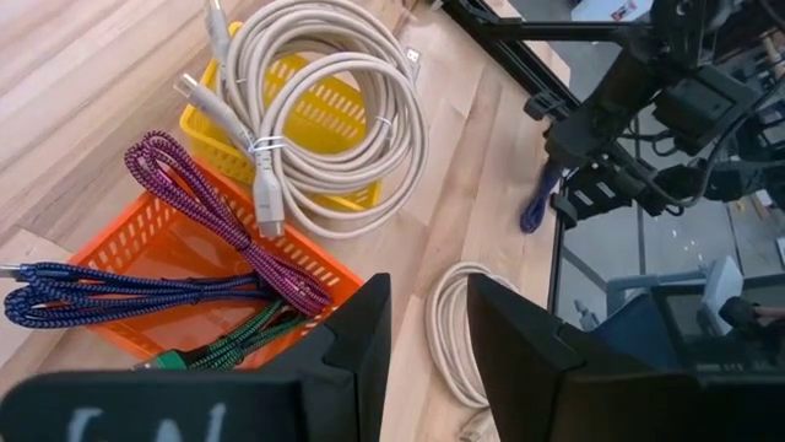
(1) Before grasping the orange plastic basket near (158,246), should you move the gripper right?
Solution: no
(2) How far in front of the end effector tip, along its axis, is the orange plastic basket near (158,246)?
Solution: 15.7 cm
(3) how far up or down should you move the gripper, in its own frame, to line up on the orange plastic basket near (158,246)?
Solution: 5.2 cm down
